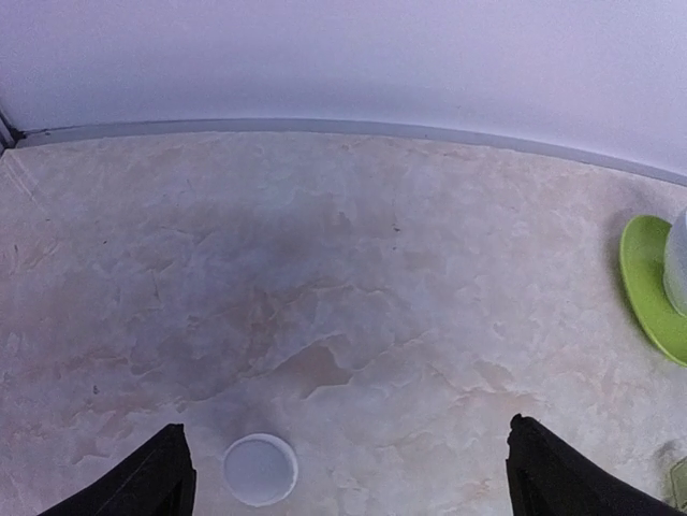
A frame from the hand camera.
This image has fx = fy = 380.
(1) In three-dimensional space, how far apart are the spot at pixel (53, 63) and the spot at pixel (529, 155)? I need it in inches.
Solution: 18.0 in.
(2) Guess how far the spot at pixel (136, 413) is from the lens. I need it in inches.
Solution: 7.3 in.
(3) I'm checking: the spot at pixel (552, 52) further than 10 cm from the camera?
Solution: Yes.
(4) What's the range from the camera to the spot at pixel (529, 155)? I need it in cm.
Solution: 32.0 cm.
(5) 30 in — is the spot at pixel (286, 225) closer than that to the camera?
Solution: Yes.
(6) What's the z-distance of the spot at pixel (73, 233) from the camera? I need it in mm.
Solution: 236 mm.
